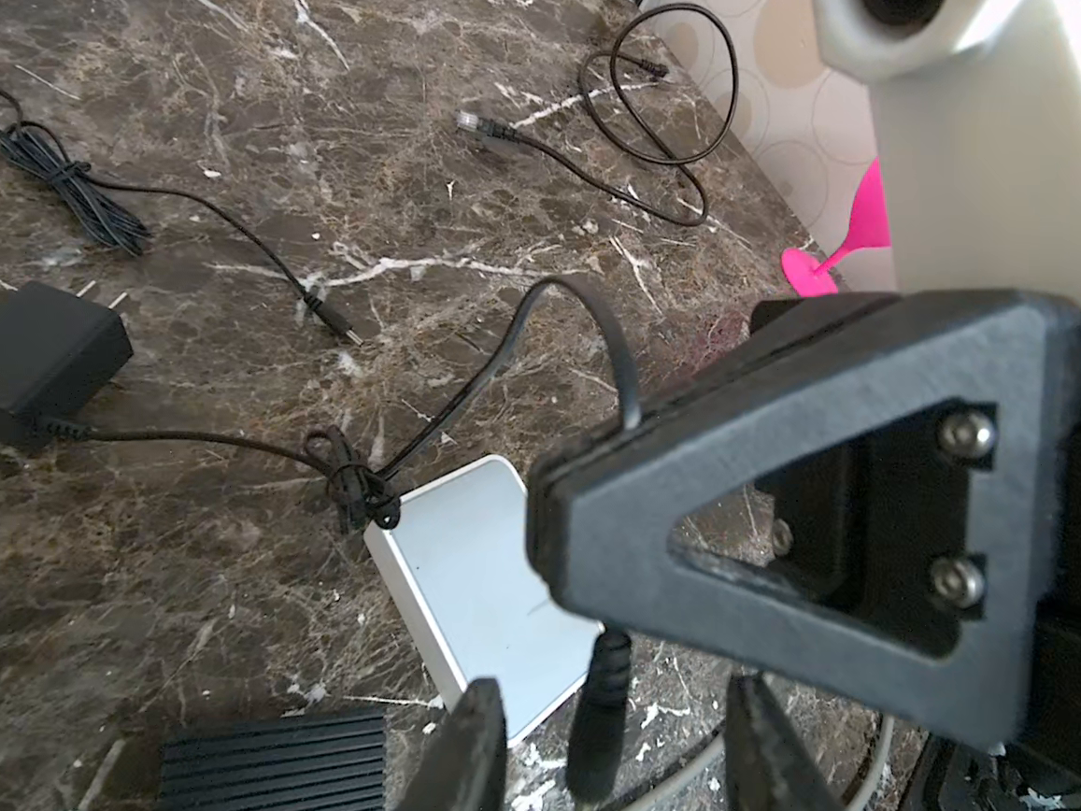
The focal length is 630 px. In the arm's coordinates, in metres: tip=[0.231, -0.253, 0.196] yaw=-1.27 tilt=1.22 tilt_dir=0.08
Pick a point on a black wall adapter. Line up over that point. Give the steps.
Black wall adapter: at (38, 354)
Spot straight below the gripper: (606, 719)
Offset right in the image ≈ -0.137 m
Offset up in the image ≈ 0.124 m
Image right, in the arm's axes = (cos(yaw), sin(yaw)) = (cos(-1.27), sin(-1.27)) = (0.296, -0.955)
Image up, in the arm's axes = (-sin(yaw), cos(yaw)) = (0.955, 0.296)
Move = offset right × image right + offset up × image up = -0.137 × (0.296, -0.955) + 0.124 × (0.955, 0.296) = (0.078, 0.168) m
Goal = tip + move = (0.231, -0.253) + (0.078, 0.168) = (0.309, -0.085) m
Distance to move = √(0.078² + 0.168²) = 0.185 m
Lined up before moving (within 0.02 m)? 0.185 ≥ 0.02, so no
